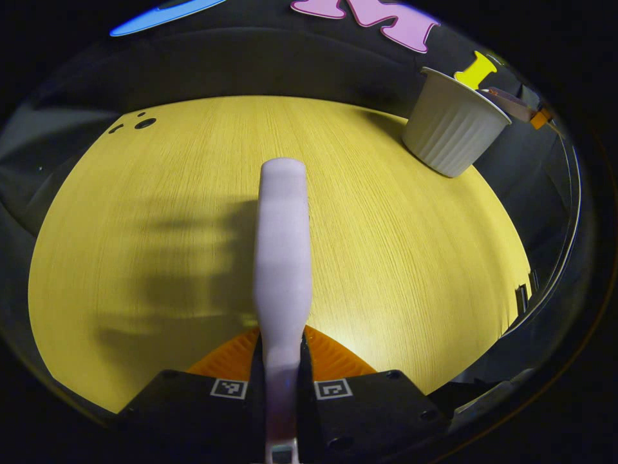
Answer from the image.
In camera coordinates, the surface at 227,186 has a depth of 9 in.
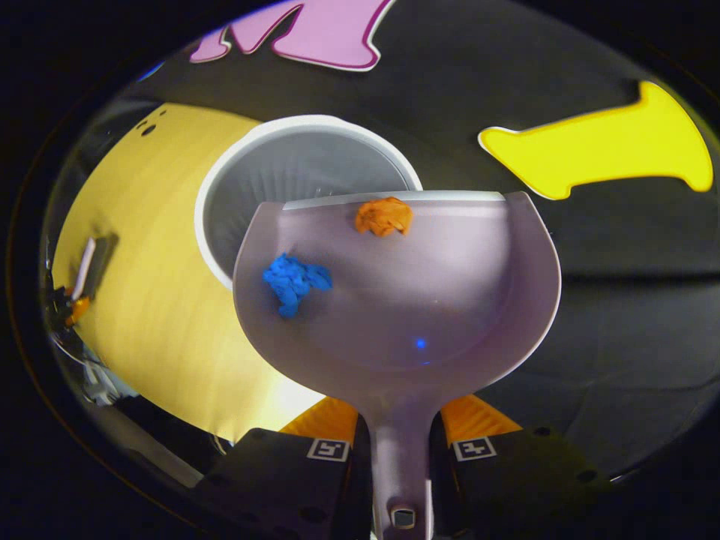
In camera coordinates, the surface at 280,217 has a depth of 7 in.
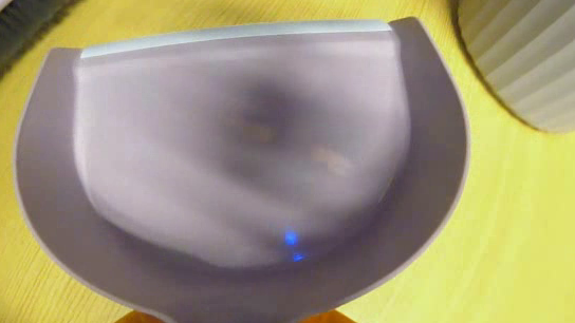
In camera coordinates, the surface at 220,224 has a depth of 6 in.
